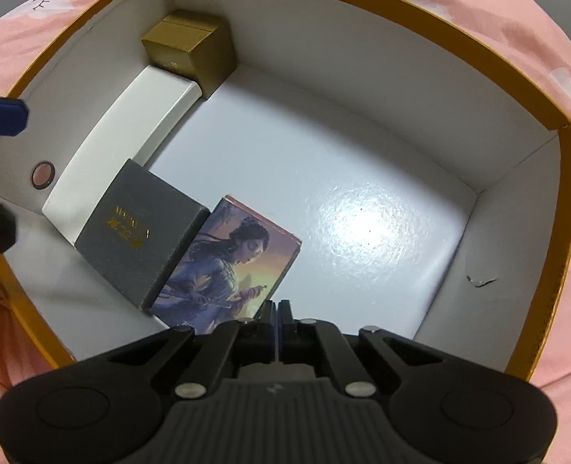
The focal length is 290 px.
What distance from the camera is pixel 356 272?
0.180 m

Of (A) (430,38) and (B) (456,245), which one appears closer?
(A) (430,38)

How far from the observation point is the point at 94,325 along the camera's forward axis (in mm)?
116

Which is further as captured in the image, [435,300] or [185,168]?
[185,168]

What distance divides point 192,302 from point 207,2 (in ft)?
0.694

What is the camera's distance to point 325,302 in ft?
0.577

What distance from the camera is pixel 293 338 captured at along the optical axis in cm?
9.6

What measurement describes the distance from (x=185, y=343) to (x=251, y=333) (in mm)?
26

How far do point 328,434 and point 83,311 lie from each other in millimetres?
136

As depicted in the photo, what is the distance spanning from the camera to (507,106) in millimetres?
110

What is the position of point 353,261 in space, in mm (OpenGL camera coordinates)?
(44, -19, -182)

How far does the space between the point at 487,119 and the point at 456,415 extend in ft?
0.513

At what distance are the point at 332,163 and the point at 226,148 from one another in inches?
3.03

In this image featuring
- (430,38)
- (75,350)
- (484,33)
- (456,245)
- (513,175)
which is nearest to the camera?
(75,350)

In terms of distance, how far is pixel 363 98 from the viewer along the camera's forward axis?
18.3 cm

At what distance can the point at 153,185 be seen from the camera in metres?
0.168

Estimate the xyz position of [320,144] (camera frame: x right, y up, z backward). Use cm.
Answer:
(2.6, 6.3, -20.1)

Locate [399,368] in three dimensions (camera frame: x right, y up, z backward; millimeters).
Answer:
(28, -33, -62)

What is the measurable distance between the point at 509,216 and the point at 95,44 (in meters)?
0.288

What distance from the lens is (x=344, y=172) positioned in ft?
0.641

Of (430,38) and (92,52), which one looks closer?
(430,38)

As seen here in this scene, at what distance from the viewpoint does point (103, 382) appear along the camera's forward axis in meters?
0.050

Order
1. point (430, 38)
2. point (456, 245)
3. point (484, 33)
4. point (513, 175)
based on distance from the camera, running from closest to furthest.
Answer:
point (430, 38)
point (513, 175)
point (456, 245)
point (484, 33)
